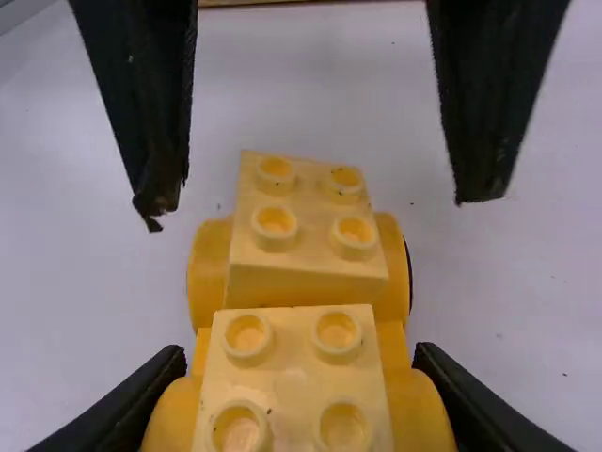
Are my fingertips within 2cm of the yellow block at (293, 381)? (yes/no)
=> No
